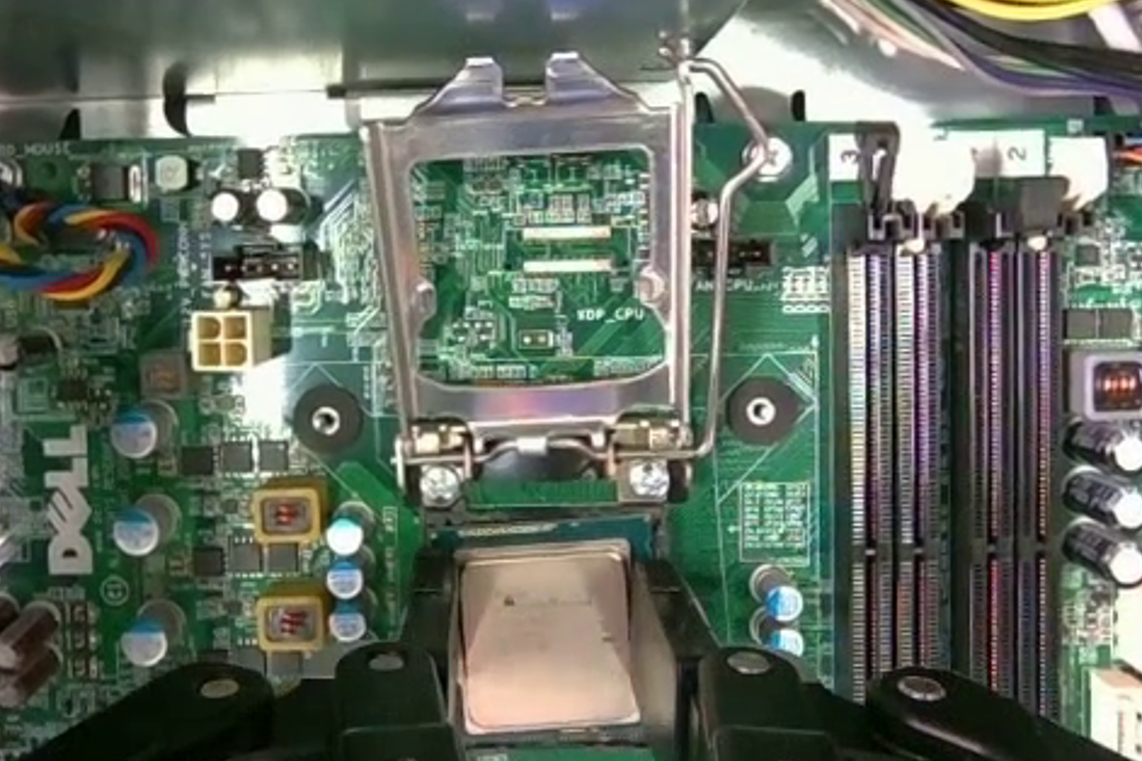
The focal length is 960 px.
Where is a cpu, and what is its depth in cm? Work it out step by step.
Location: (551, 638)
Endpoints: (540, 547), (549, 731)
Size in pixels = √((549 - 540)² + (731 - 547)²) = 184 px
True size ≈ 3.1 cm
Depth = focal length × true size / size in pixels = 960 × 3.1 / 184 = 16.2 cm
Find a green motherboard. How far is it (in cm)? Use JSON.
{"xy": [105, 420], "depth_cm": 16.8}
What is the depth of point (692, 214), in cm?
15.2
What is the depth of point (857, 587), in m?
0.164
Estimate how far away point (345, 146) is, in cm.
16.5
